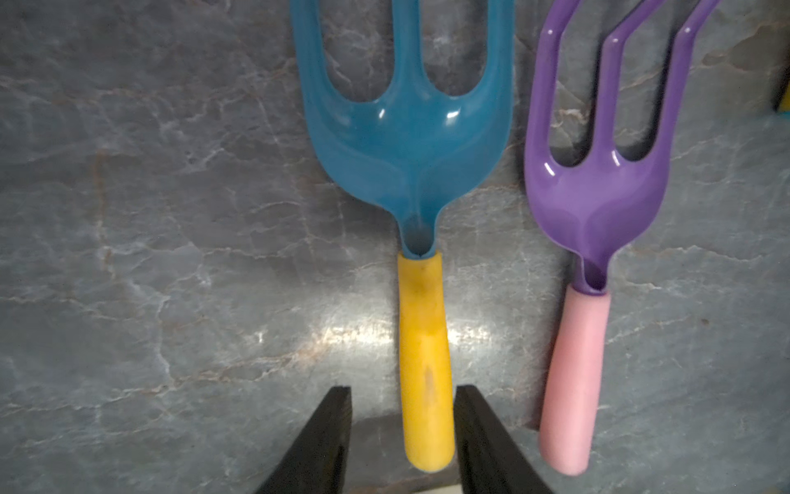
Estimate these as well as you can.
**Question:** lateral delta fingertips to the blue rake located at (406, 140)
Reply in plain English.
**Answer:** 0.3 centimetres right, roughly.

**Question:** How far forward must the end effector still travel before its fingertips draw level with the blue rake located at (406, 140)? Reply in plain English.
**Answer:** Approximately 4.5 centimetres.

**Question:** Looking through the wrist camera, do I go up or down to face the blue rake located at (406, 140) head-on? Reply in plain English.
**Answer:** Up from the camera's view.

